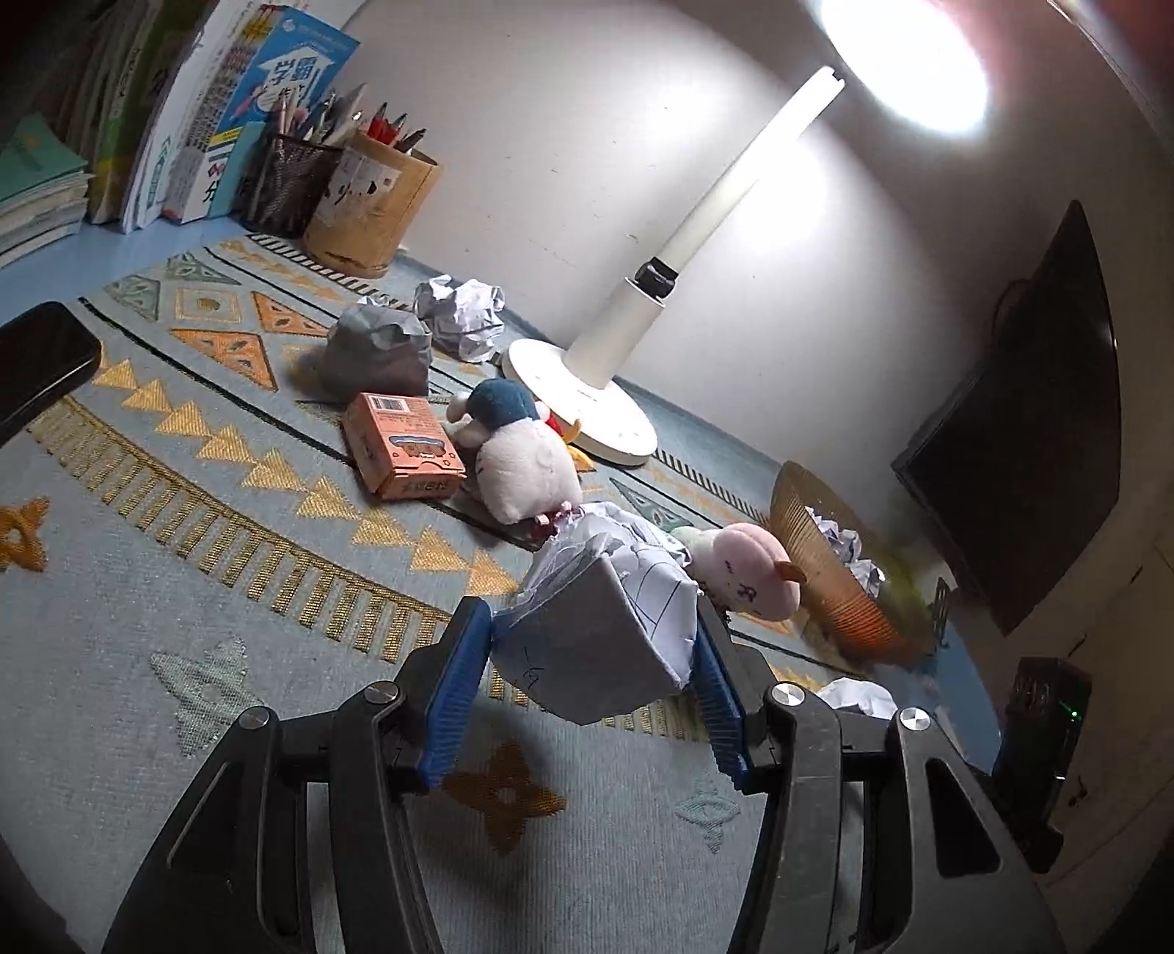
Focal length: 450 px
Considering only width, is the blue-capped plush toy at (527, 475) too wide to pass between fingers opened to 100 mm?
No
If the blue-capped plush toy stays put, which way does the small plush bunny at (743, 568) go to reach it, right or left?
Left
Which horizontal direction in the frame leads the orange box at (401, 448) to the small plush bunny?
Right
